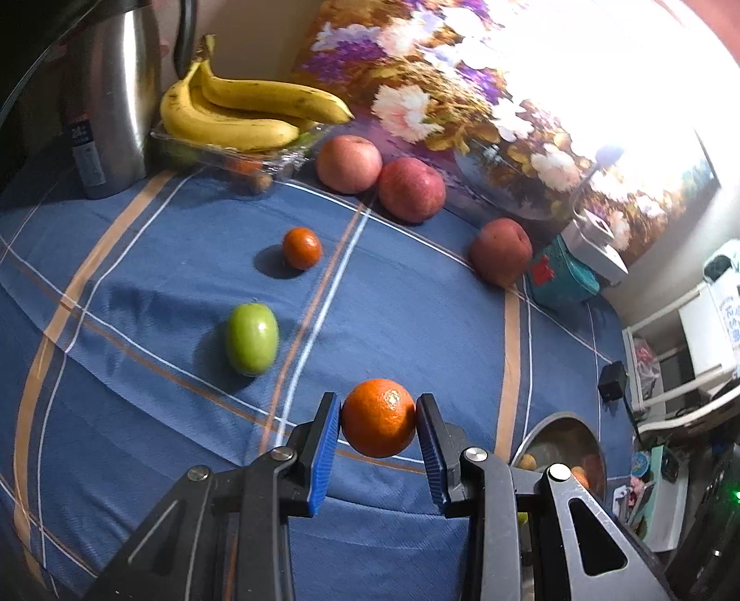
the spot where the smaller orange near (x=301, y=245) is: what camera-relative move (left/right, up/down, forward/back) gets the green fruit near (x=253, y=334) there? I need it in cm.
Answer:
2.0 cm right, then 7.1 cm up, then 4.6 cm forward
Can you confirm whether the smaller orange near (x=301, y=245) is narrower than 2 cm? True or false?
Answer:
False
